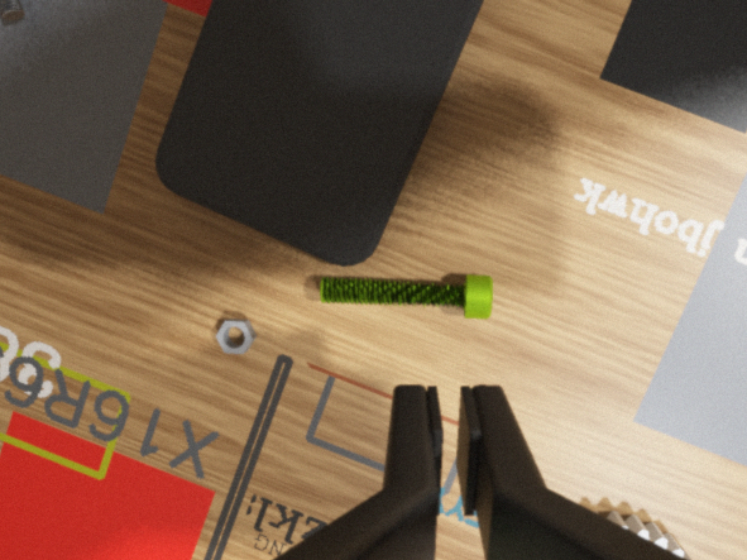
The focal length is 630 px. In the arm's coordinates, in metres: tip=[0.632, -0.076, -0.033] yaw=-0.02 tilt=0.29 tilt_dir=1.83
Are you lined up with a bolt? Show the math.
Bolt: at (413, 293)
Spot straight below the gripper: (443, 354)
Offset right in the picture ≈ -0.008 m
Offset up in the picture ≈ 0.019 m
Picture right, in the arm's axes = (cos(yaw), sin(yaw)) = (cos(-0.02), sin(-0.02)) = (1.000, -0.020)
Picture up, in the arm's axes = (-sin(yaw), cos(yaw)) = (0.020, 1.000)
Move = offset right · picture right + offset up · picture up = -0.008 · (1.000, -0.020) + 0.019 · (0.020, 1.000) = (-0.008, 0.019) m
Target = tip + move = (0.632, -0.076) + (-0.008, 0.019) = (0.624, -0.057) m
Length of the move = √((-0.008)² + 0.019²) = 0.021 m
Lined up (within 0.02 m)? 0.021 ≥ 0.02, so no
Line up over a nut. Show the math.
Nut: at (226, 340)
Spot straight below the gripper: (443, 354)
Offset right in the picture ≈ -0.064 m
Offset up in the picture ≈ 0.004 m
Picture right, in the arm's axes = (cos(yaw), sin(yaw)) = (cos(-0.02), sin(-0.02)) = (1.000, -0.020)
Picture up, in the arm's axes = (-sin(yaw), cos(yaw)) = (0.020, 1.000)
Move = offset right · picture right + offset up · picture up = -0.064 · (1.000, -0.020) + 0.004 · (0.020, 1.000) = (-0.064, 0.005) m
Target = tip + move = (0.632, -0.076) + (-0.064, 0.005) = (0.568, -0.071) m
Length of the move = √((-0.064)² + 0.005²) = 0.064 m
Already lined up (within 0.02 m)? 0.064 ≥ 0.02, so no
